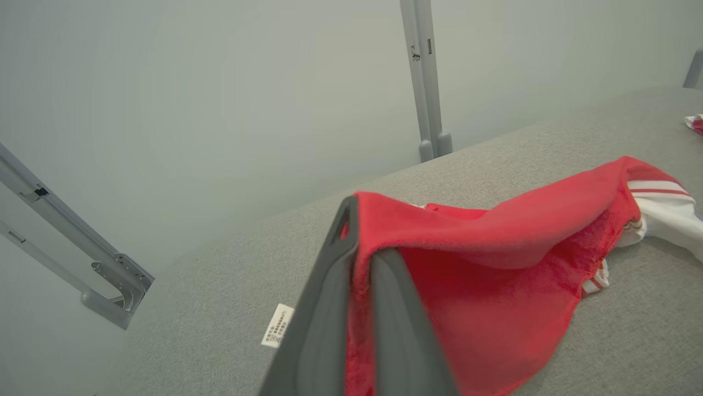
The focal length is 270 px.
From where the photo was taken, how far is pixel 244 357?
27.2 cm

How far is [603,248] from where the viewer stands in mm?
226

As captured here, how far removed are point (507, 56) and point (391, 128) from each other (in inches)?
13.47

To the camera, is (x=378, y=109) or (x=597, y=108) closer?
(x=597, y=108)

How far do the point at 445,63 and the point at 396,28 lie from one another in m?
0.154

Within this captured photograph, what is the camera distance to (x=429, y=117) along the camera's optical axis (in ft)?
2.349

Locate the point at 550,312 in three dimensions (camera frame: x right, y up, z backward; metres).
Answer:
(0.159, -0.098, -0.207)

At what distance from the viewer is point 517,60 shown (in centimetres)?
67.5

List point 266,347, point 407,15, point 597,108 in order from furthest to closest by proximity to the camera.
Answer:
1. point 407,15
2. point 597,108
3. point 266,347

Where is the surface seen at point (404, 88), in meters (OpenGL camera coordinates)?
(0.132, 0.247, -0.656)

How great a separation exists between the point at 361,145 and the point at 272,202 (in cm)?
29.3

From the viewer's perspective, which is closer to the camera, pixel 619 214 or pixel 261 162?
pixel 619 214

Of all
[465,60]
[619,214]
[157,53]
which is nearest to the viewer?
[619,214]

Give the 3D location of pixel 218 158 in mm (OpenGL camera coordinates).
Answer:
(-324, 77, -653)

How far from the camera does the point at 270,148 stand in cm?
66.6

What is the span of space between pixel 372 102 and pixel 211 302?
53.1 cm

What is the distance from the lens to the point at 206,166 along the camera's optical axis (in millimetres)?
659

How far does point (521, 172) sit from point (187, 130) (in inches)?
26.08

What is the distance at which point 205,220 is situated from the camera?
2.424ft

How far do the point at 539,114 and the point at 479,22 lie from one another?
0.347 metres

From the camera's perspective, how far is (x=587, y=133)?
0.396 metres

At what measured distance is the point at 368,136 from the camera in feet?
2.308

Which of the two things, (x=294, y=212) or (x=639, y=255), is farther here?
(x=294, y=212)
